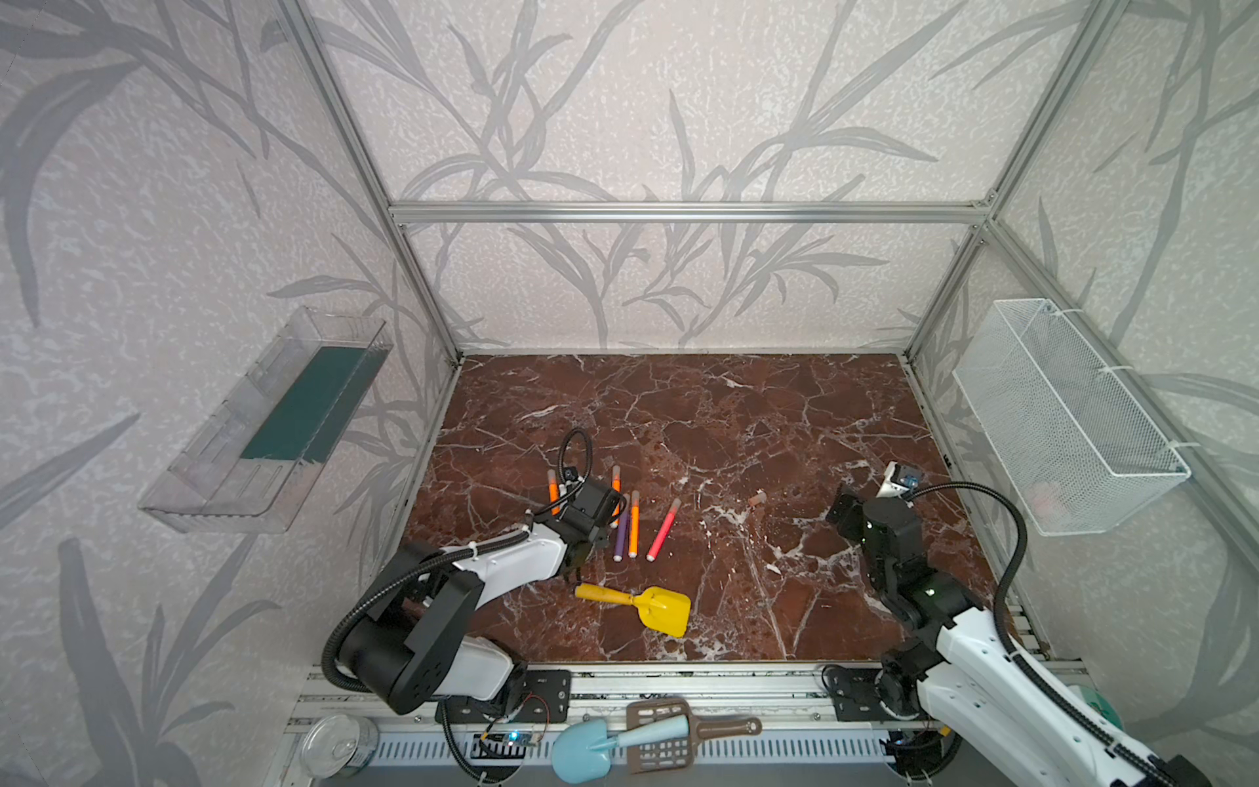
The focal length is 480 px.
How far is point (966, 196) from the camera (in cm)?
96.6
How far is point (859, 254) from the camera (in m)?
1.074
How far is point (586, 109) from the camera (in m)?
0.840
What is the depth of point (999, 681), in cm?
50.9
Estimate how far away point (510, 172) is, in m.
0.922
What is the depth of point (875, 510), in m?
0.639
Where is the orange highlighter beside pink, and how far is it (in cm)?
(635, 514), 94.5 cm
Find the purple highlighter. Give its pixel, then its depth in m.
(623, 526), 0.926 m
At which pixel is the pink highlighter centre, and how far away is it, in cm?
(656, 547), 90.8 cm
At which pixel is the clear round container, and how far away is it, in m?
(339, 747), 0.667 m
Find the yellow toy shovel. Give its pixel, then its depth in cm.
(663, 610), 82.4 cm
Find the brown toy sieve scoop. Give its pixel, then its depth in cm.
(679, 753), 71.1 cm
